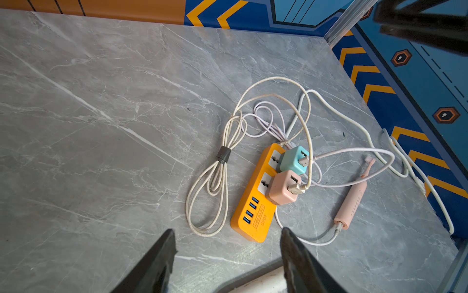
Q1. Which way does the orange power strip at [254, 214] slide in the picture if it's pulled away from the toothbrush at [345, 215], right or left?
A1. left

Q2. When the orange power strip at [254, 214] is pulled away from the toothbrush at [345, 215], which side of the orange power strip at [254, 214] goes first, left or right?
A2. left

